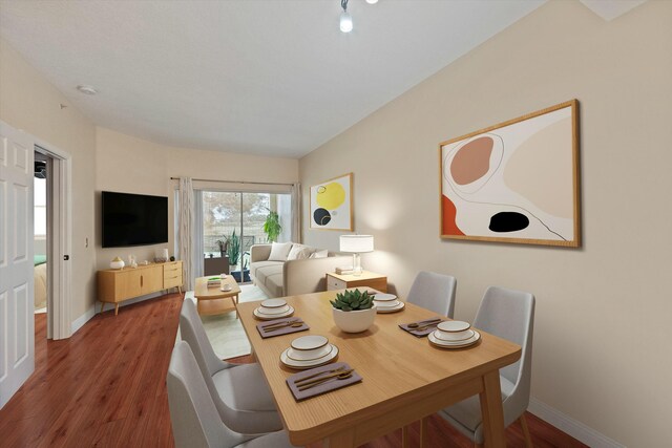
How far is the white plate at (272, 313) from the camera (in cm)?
161.2
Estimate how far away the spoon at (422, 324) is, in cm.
147.6
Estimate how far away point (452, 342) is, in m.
1.226
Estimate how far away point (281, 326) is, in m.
1.481
